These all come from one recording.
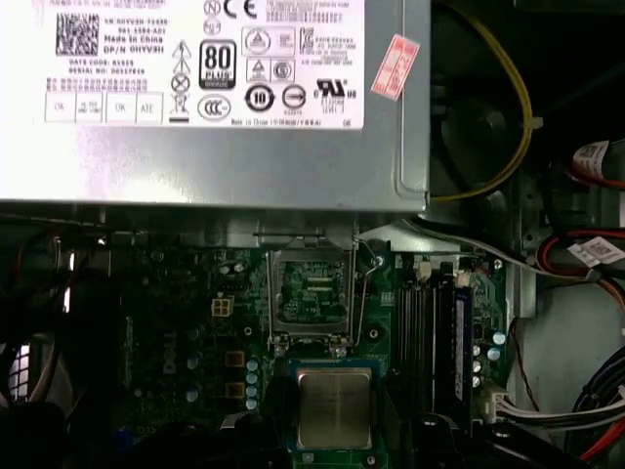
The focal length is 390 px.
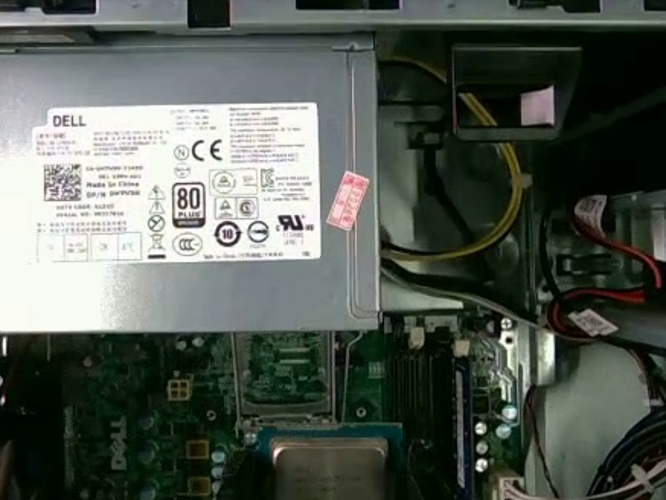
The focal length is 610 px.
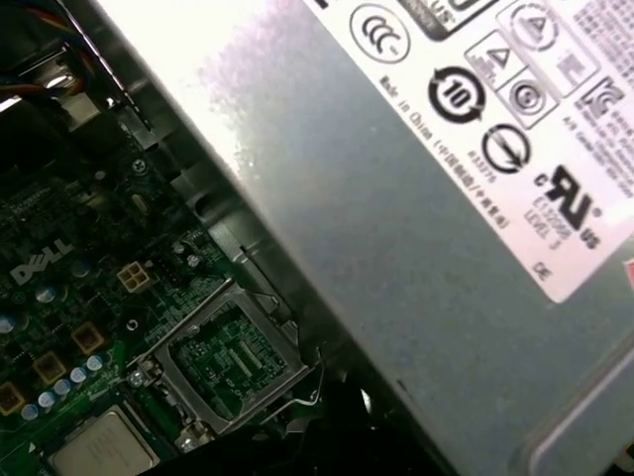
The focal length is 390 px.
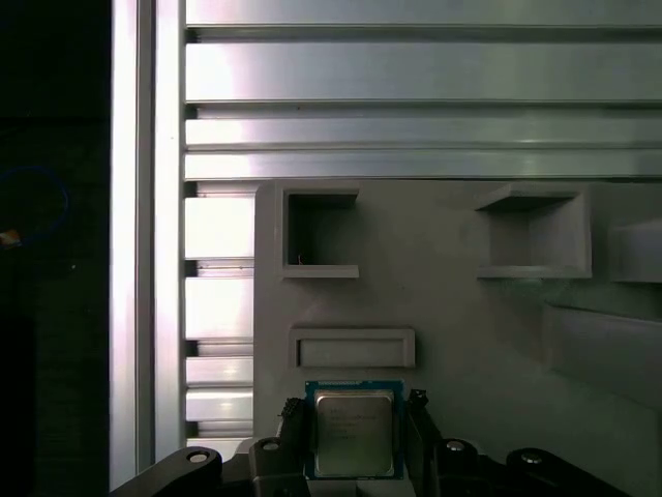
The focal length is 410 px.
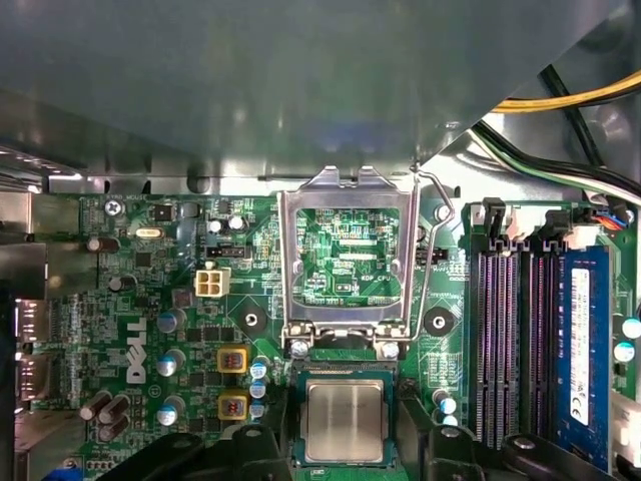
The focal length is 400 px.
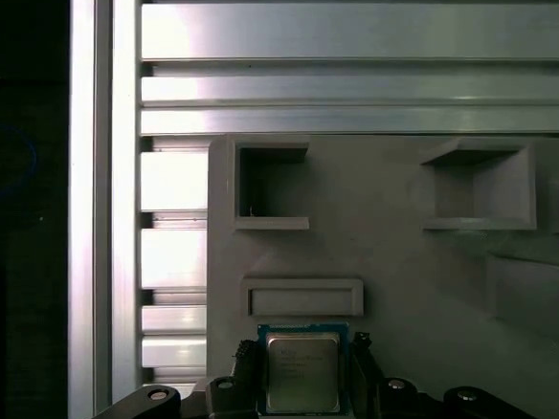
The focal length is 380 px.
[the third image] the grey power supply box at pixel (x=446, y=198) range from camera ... 4 centimetres
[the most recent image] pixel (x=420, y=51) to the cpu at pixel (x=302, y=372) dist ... 17 centimetres
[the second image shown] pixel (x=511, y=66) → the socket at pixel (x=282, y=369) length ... 19 centimetres
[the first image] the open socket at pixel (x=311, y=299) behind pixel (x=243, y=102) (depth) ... 14 centimetres
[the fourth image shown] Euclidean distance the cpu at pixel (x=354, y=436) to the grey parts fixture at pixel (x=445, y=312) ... 8 centimetres
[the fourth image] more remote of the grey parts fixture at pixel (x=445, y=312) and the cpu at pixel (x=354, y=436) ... the grey parts fixture
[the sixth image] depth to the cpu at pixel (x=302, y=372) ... 15 centimetres
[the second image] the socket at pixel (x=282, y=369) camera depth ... 30 centimetres
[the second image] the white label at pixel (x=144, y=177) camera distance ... 16 centimetres
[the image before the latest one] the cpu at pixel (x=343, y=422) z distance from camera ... 15 centimetres
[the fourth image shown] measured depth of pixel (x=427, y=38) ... 21 centimetres
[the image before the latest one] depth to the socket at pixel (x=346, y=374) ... 15 centimetres
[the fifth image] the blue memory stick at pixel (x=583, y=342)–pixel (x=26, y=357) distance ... 21 centimetres
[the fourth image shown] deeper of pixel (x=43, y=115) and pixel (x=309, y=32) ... pixel (x=43, y=115)
